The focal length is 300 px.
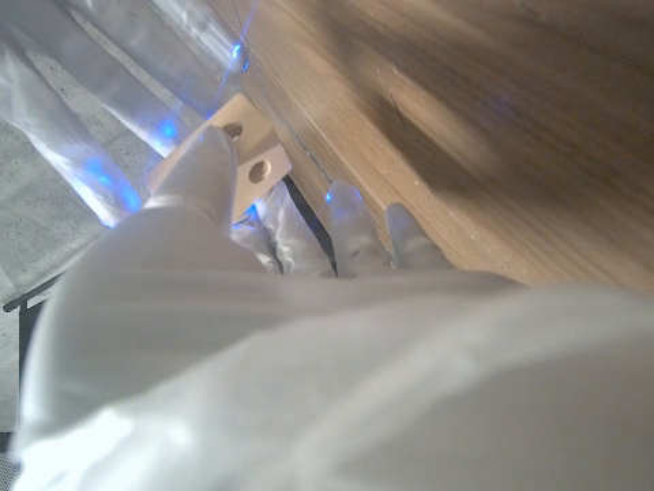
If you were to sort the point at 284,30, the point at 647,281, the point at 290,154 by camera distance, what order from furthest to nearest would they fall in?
the point at 290,154 > the point at 284,30 > the point at 647,281

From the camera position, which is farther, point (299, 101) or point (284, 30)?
point (299, 101)

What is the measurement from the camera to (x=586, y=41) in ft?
0.308

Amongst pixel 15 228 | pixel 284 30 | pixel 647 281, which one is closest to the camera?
pixel 647 281

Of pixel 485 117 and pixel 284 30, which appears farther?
pixel 284 30

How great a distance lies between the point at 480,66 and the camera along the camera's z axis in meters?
0.129

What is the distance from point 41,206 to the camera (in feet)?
2.263

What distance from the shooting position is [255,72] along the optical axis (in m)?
0.516

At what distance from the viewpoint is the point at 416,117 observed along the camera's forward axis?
184mm

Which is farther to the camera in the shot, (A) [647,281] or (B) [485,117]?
(B) [485,117]

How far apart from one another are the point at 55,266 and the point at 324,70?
968mm

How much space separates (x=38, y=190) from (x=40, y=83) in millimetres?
775

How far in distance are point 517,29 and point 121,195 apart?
0.163m

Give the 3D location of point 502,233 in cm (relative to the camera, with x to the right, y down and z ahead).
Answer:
(9.2, -0.5, 16.6)

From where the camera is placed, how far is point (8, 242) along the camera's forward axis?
702 mm

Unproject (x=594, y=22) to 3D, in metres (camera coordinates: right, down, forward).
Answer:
(0.074, -0.056, 0.090)

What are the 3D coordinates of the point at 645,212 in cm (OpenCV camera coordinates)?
(10.0, -1.0, 10.2)

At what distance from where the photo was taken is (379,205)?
307 millimetres

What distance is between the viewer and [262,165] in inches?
5.53

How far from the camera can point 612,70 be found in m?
0.092

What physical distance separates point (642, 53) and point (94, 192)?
0.605ft

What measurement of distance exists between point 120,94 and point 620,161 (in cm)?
20.4

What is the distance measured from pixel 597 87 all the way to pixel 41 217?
994 mm
